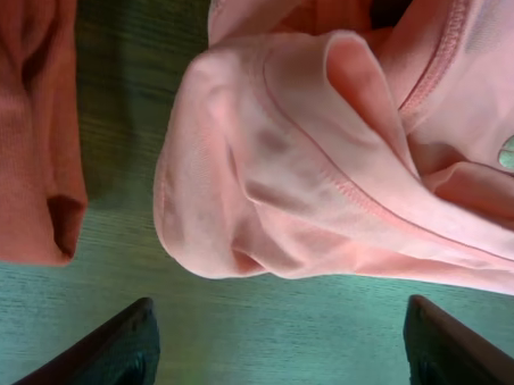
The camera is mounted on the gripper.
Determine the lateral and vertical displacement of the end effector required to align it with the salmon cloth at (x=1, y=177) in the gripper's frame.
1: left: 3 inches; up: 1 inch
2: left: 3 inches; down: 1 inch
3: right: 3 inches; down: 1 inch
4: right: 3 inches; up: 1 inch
1
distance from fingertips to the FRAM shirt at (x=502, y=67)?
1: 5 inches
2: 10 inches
1
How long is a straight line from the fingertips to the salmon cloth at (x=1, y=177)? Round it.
4 inches
